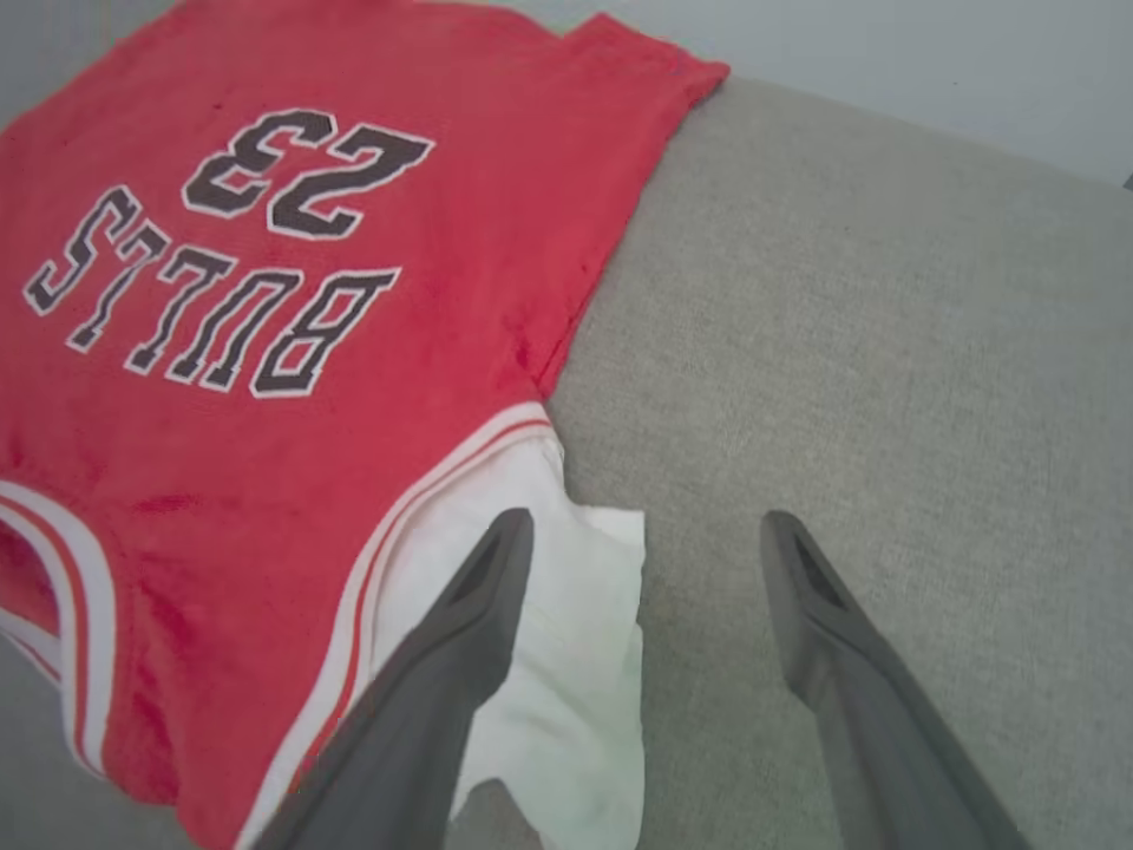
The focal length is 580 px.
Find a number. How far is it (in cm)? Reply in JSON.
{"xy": [280, 381], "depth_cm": 22.0}
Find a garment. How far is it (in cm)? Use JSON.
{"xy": [243, 279], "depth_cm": 24.0}
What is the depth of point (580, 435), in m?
0.213
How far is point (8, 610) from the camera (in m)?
0.188
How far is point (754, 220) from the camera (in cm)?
26.8
